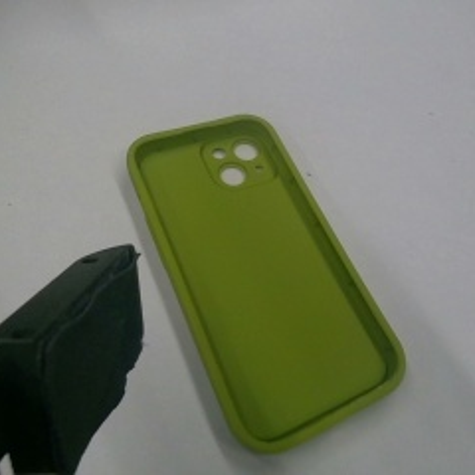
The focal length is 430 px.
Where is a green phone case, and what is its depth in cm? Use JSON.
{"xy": [299, 347], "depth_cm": 18.0}
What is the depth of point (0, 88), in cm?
22.5
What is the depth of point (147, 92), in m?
0.24
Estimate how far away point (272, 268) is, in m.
0.20
